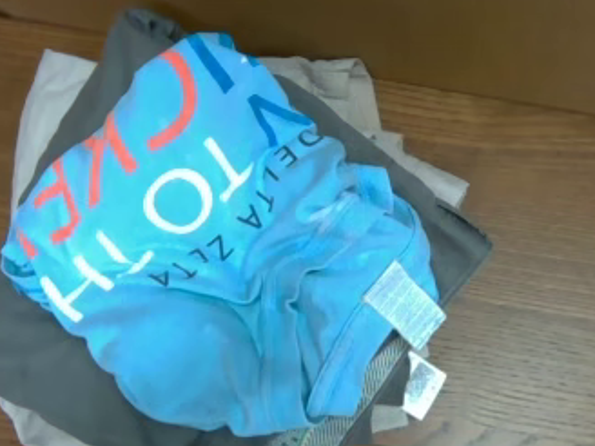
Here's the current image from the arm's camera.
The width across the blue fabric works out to twenty centimetres.
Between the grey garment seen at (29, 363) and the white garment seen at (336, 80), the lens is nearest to the grey garment.
